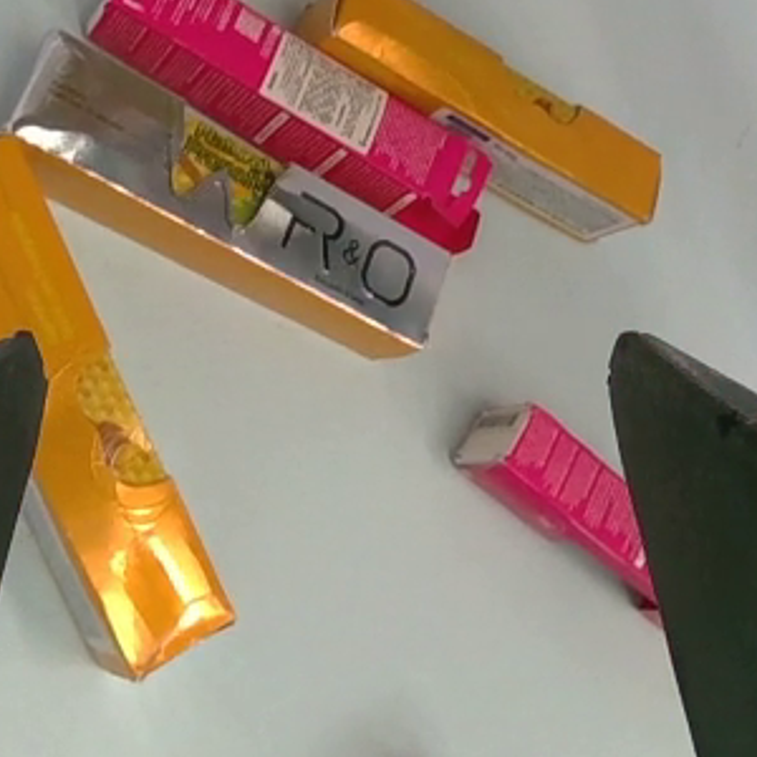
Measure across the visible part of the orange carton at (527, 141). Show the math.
Physical size ≈ 19.3 cm
Edges: (311, 7), (652, 218)
Apparent size = √((652 − 311)² + (218 − 7)²) = 401 px
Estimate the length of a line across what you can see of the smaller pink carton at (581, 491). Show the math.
Physical size ≈ 3.9 cm
Edges: (549, 533), (603, 463)
Apparent size = √((603 − 549)² + (533 − 463)²) = 88 px
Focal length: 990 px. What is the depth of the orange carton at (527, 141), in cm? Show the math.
Depth = focal length × physical size / apparent size = 990 × 19.3 / 401 = 47.6 cm
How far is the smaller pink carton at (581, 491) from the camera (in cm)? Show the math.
Depth = focal length × physical size / apparent size = 990 × 3.9 / 88 = 43.9 cm
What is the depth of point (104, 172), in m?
0.359
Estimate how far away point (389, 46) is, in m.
0.426
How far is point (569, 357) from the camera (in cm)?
49.4
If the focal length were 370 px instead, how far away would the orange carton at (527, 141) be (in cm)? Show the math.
Depth = focal length × physical size / apparent size = 370 × 19.3 / 401 = 17.8 cm
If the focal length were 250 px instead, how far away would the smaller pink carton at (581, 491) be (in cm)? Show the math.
Depth = focal length × physical size / apparent size = 250 × 3.9 / 88 = 11.1 cm
